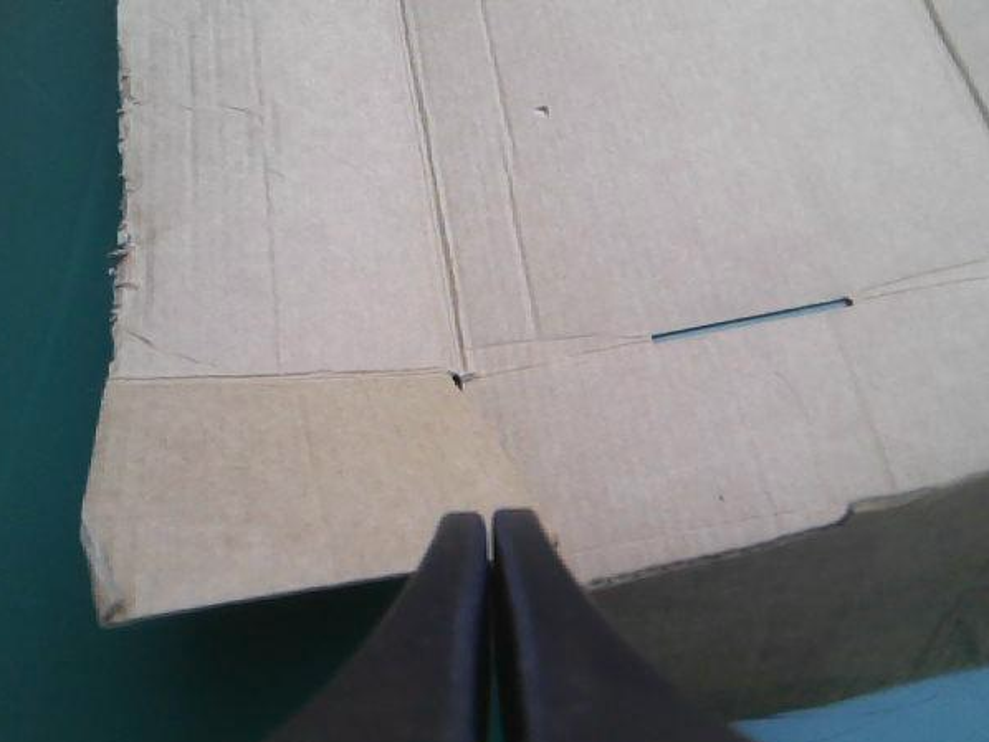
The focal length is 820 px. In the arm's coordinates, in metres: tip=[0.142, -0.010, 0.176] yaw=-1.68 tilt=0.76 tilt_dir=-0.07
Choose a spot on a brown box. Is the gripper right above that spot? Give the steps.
Brown box: pixel (654, 184)
Spot straight below the gripper: (506, 629)
Offset right in the image ≈ 0.054 m
Offset up in the image ≈ 0.137 m
Image right, in the arm's axes = (cos(yaw), sin(yaw)) = (cos(-1.68), sin(-1.68)) = (-0.109, -0.994)
Image up, in the arm's axes = (-sin(yaw), cos(yaw)) = (0.994, -0.109)
Move = offset right × image right + offset up × image up = 0.054 × (-0.109, -0.994) + 0.137 × (0.994, -0.109) = (0.130, -0.069) m
New position = tip + move = (0.142, -0.010) + (0.130, -0.069) = (0.272, -0.079) m
Distance to move = √(0.130² + (-0.069)²) = 0.147 m
Lined up (within 0.02 m)? 0.147 ≥ 0.02, so no
